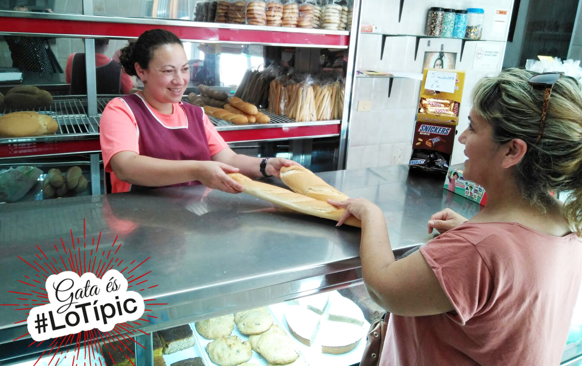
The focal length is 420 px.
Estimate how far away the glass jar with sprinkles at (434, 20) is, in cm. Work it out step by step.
Endpoints: (436, 7), (432, 36)
Real size: about 25.0 cm
Size in pixels = sqrt((436 - 432)^2 + (36 - 7)^2) = 29 px
Depth = focal length * real size / size in pixels = 420 * 25.0 / 29 = 362.1 cm
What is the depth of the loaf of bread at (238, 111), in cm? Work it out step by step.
Endpoints: (223, 106), (255, 121)
Real size: about 23.4 cm
Size in pixels = sqrt((255 - 223)^2 + (121 - 106)^2) = 35 px
Depth = focal length * real size / size in pixels = 420 * 23.4 / 35 = 280.8 cm
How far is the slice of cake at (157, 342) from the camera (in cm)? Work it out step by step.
Endpoints: (156, 331), (157, 356)
Real size: about 7.3 cm
Size in pixels = sqrt((157 - 156)^2 + (356 - 331)^2) = 25 px
Depth = focal length * real size / size in pixels = 420 * 7.3 / 25 = 122.6 cm
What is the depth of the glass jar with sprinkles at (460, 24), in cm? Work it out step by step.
Endpoints: (462, 9), (458, 38)
Real size: about 24.7 cm
Size in pixels = sqrt((462 - 458)^2 + (38 - 9)^2) = 29 px
Depth = focal length * real size / size in pixels = 420 * 24.7 / 29 = 357.7 cm
